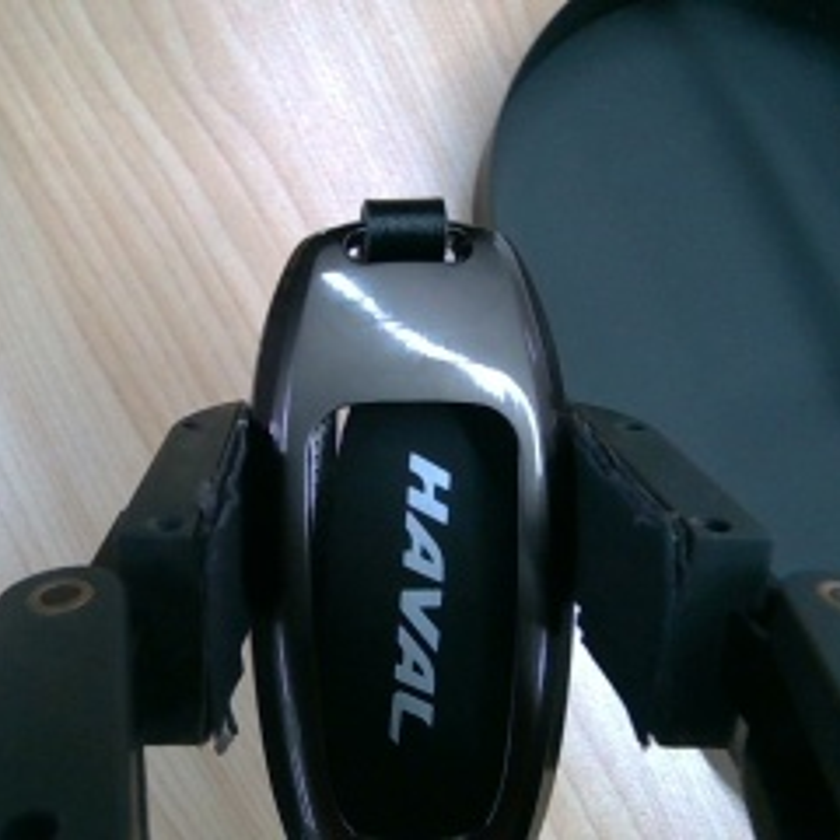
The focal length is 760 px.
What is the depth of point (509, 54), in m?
0.238
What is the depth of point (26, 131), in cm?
23.5
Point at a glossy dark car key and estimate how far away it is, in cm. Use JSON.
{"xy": [411, 593], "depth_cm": 8.8}
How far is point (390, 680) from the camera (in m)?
0.089
